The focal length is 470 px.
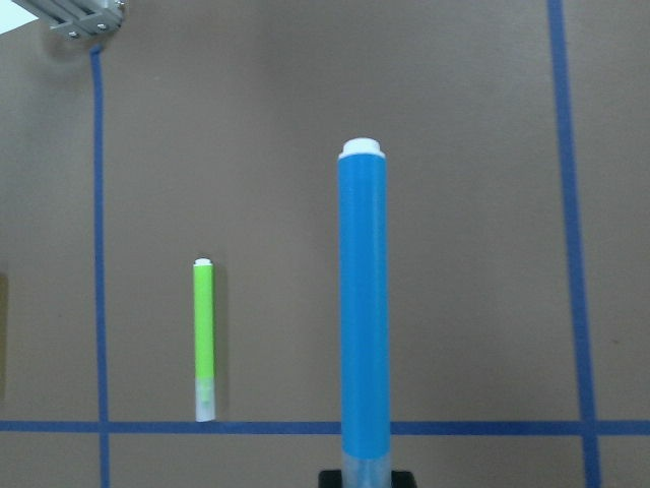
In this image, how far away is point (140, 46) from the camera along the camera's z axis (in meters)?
0.448

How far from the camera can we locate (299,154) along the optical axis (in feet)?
1.289

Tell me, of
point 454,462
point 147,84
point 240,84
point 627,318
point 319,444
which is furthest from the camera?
point 147,84

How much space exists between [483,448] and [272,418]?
0.162 m

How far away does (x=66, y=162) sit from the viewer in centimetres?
46.1

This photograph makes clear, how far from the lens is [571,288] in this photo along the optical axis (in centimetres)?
32.6

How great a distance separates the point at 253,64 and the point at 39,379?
35.9 centimetres

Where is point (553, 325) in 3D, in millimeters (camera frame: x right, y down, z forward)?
(159, 58, 328)

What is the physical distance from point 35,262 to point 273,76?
297 mm

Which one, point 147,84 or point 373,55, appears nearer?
point 373,55

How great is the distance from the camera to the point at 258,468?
1.244 feet

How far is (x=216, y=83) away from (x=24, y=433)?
379mm

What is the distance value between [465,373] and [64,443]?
368 mm

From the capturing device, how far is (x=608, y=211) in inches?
12.75

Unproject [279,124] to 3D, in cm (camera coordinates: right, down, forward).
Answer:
(-3.9, -10.1, 40.0)

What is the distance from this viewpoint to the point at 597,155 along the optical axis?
0.329m

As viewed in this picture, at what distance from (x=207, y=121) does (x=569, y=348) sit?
0.343 meters

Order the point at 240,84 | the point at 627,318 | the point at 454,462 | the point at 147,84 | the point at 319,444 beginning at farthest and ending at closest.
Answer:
the point at 147,84, the point at 240,84, the point at 319,444, the point at 454,462, the point at 627,318

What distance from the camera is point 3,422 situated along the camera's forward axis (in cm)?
45.6

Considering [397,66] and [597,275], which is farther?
[397,66]

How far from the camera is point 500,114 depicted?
13.77 inches

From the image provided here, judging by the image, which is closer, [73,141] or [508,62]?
[508,62]

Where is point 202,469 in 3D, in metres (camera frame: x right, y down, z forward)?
(-0.103, 0.190, 0.393)
